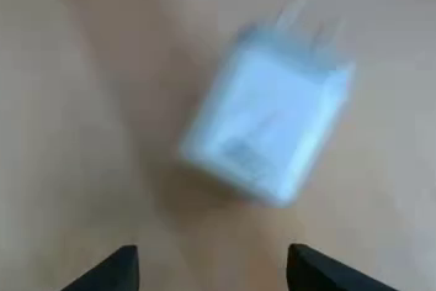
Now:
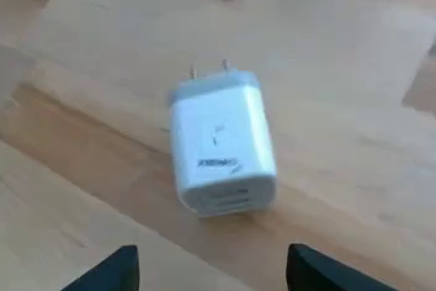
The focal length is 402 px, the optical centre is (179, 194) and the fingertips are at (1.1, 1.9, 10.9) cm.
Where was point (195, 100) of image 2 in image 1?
[268, 61]
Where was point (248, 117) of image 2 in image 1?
[304, 129]
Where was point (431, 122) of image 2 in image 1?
out of view
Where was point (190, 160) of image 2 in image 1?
[218, 125]
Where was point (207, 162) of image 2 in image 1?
[235, 147]
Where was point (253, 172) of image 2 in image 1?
[269, 189]
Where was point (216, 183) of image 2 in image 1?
[229, 176]
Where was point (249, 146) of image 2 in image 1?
[285, 161]
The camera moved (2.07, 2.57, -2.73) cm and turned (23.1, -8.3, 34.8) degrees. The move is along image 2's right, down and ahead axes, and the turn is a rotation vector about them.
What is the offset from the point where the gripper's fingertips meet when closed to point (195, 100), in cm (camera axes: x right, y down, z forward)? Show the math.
In image 1: (268, 61)
Lens distortion: small
Without the rotation = (268, 61) rotated by (-23.1, 8.3, -34.8) degrees = (277, 175)
Shift in x = 277 − 195 = 82 px
Pixels from centre = 277 − 179 = 98 px
Depth = (focal length × move right − pixels from centre × move ahead) / shift = (402 × 2.07 − 98 × (-2.73)) / 82 = (832.14 − (-267.54)) / 82 = 1099.68 / 82 = 13.4 cm
Right of the camera = (x − centre x) × depth / focal length = (195 − 179) × 13.4 / 402 = 0.5 cm
Down from the camera = (y − centre y) × depth / focal length = (100 − 194) × 13.4 / 402 = -3.1 cm
From the fingertips = (right, down, depth) − fingertips = (0.5, -3.1, 13.4) − (1.1, 1.9, 10.9) = (-0.6, -5.0, 2.5) cm
Between the fingers? no
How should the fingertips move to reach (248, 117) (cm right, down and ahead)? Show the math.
In image 1: (304, 129)
Lens distortion: small
Without the rotation = (304, 129) rotated by (-23.1, 8.3, -34.8) degrees = (351, 204)
Shift in x = 351 − 248 = 103 px
Pixels from centre = 351 − 179 = 172 px
Depth = (focal length × move right − pixels from centre × move ahead) / shift = (402 × 2.07 − 172 × (-2.73)) / 103 = (832.14 − (-469.56)) / 103 = 1301.7 / 103 = 12.6 cm
Right of the camera = (x − centre x) × depth / focal length = (248 − 179) × 12.6 / 402 = 2.2 cm
Down from the camera = (y − centre y) × depth / focal length = (117 − 194) × 12.6 / 402 = -2.4 cm
From the fingertips = (right, down, depth) − fingertips = (2.2, -2.4, 12.6) − (1.1, 1.9, 10.9) = (1.1, -4.3, 1.7) cm
Between the fingers? no
